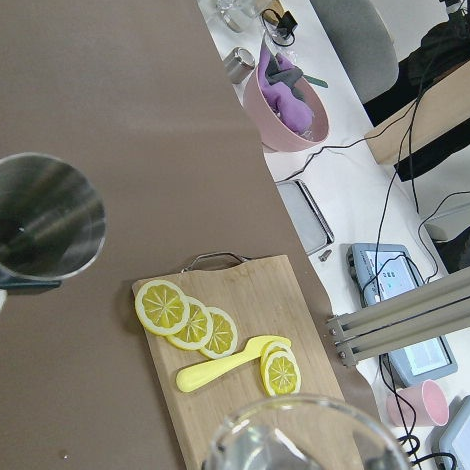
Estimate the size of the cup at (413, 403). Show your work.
Real size ≈ 10.2 cm
Opposite edges: (386, 405), (446, 402)
Apparent size = √((446 − 386)² + (405 − 402)²) = 60 px
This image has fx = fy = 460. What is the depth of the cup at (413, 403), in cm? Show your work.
Distance = focal length × real size ÷ apparent size = 460 × 10.2 ÷ 60 = 78.2 cm
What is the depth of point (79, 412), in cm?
39.8
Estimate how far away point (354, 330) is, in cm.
62.2
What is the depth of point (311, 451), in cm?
18.9
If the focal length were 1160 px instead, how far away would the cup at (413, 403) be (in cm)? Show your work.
Distance = focal length × real size ÷ apparent size = 1160 × 10.2 ÷ 60 = 197.2 cm
